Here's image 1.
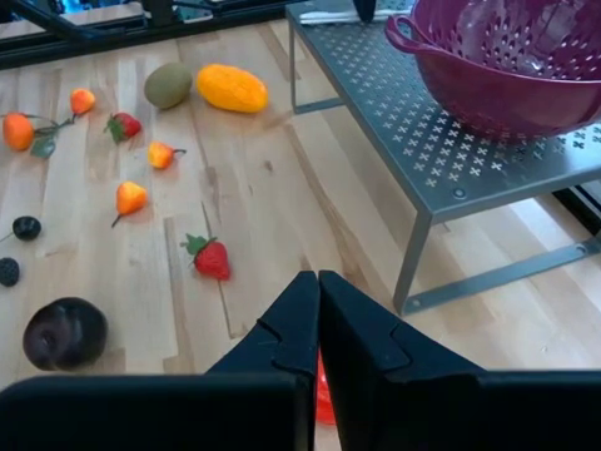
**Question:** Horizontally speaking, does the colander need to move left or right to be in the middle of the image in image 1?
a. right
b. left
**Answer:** b

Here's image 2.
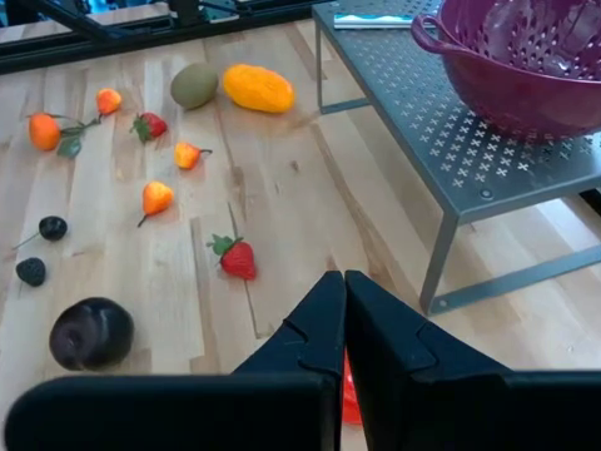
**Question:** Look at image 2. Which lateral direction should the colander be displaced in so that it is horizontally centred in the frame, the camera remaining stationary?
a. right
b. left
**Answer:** b

